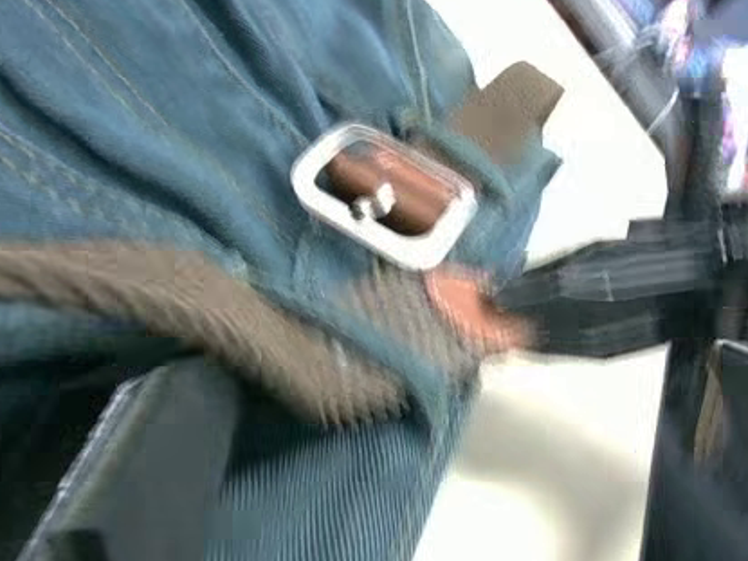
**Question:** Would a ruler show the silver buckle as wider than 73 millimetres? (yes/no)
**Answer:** No.

